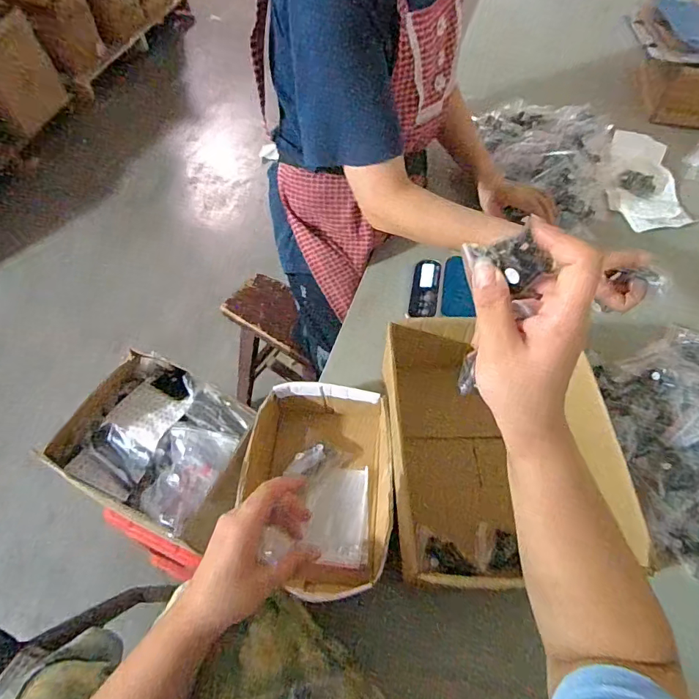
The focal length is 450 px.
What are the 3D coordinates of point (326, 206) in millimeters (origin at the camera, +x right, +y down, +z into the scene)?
(-40, -249, 792)

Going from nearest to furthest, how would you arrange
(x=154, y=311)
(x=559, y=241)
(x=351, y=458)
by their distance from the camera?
(x=559, y=241) → (x=351, y=458) → (x=154, y=311)

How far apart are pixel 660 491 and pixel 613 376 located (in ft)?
0.574

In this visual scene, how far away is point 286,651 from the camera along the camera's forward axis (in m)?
0.388

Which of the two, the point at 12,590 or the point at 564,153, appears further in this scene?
the point at 12,590

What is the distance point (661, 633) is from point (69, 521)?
1585mm

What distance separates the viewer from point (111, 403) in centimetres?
85.9

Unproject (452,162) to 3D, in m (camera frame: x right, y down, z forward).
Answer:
(0.216, -0.392, 0.948)

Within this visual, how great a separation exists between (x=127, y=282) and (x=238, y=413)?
1548 millimetres

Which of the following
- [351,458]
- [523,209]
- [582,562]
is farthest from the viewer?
[523,209]

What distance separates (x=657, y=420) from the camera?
592 mm

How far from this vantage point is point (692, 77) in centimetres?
100.1

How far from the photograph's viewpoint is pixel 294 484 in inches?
16.36

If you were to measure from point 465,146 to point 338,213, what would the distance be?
0.326 metres

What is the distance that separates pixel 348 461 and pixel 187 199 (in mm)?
2163

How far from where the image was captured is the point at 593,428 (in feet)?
1.761

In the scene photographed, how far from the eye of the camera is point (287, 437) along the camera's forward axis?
64.7 centimetres

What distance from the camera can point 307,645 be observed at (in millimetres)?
402

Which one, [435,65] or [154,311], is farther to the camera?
[154,311]

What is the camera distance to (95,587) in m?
1.317

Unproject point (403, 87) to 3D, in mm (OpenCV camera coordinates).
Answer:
(77, -375, 648)

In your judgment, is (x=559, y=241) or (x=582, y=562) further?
(x=582, y=562)

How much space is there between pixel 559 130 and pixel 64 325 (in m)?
2.073
